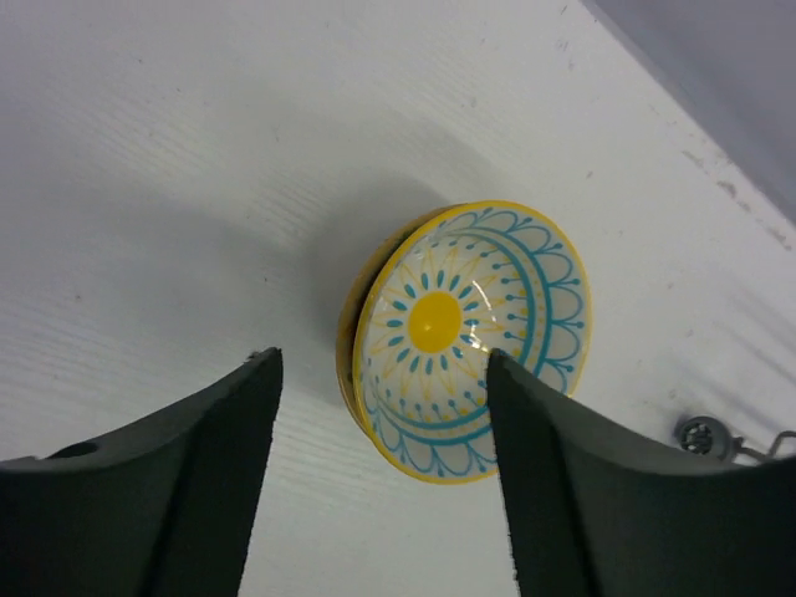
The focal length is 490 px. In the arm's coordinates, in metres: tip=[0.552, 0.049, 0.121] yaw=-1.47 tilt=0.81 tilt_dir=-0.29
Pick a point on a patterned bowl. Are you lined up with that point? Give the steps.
Patterned bowl: pixel (488, 276)
Spot straight below the gripper: (339, 351)
Offset right in the image ≈ 0.085 m
Offset up in the image ≈ 0.027 m
Image right, in the arm's axes = (cos(yaw), sin(yaw)) = (cos(-1.47), sin(-1.47)) = (0.101, -0.995)
Image up, in the arm's axes = (-sin(yaw), cos(yaw)) = (0.995, 0.101)
Move = offset right × image right + offset up × image up = 0.085 × (0.101, -0.995) + 0.027 × (0.995, 0.101) = (0.035, -0.082) m
New position = tip + move = (0.552, 0.049) + (0.035, -0.082) = (0.587, -0.033) m
Distance to move = √(0.035² + (-0.082)²) = 0.089 m
Lined up (within 0.02 m)? 0.089 ≥ 0.02, so no
